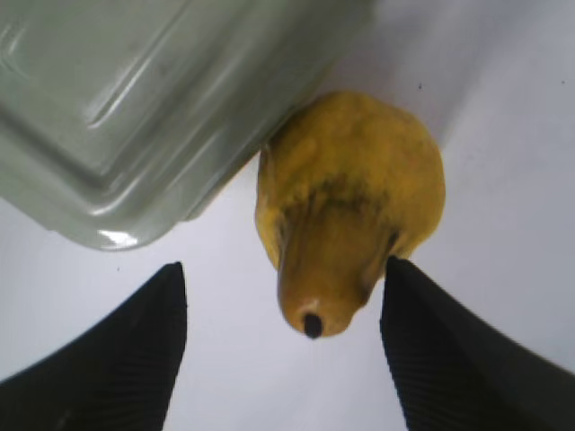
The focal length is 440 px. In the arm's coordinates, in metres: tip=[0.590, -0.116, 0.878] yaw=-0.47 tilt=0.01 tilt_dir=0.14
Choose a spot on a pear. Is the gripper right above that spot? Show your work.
Pear: pixel (350, 206)
Where the gripper would land: (285, 291)
Offset right in the picture ~ 0.018 m
Offset up in the picture ~ 0.019 m
Picture right, in the arm's axes = (cos(yaw), sin(yaw)) = (cos(-0.47), sin(-0.47)) = (0.892, -0.453)
Picture up, in the arm's axes = (-sin(yaw), cos(yaw)) = (0.453, 0.892)
Move = offset right * picture right + offset up * picture up = 0.018 * (0.892, -0.453) + 0.019 * (0.453, 0.892) = (0.025, 0.009) m
Goal = tip + move = (0.590, -0.116) + (0.025, 0.009) = (0.615, -0.107) m
Distance to move = sqrt(0.025**2 + 0.009**2) = 0.027 m
Lined up (within 0.02 m)? 0.027 >= 0.02, so no
